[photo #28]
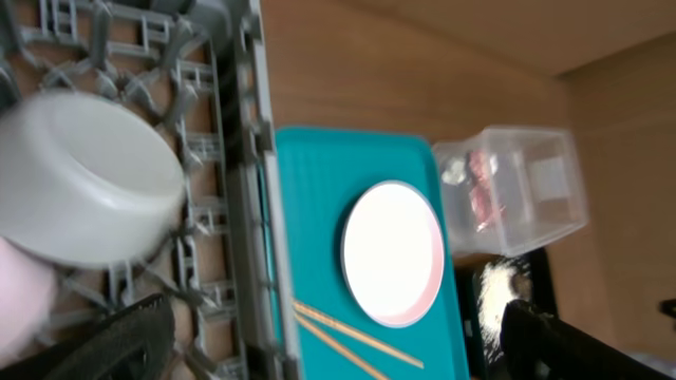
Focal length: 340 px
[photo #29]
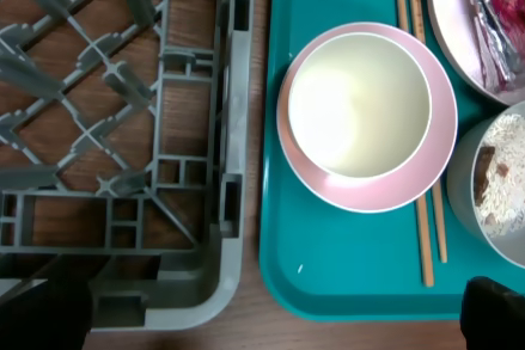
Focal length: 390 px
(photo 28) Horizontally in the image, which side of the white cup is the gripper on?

Right.

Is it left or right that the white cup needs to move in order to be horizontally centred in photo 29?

Left.

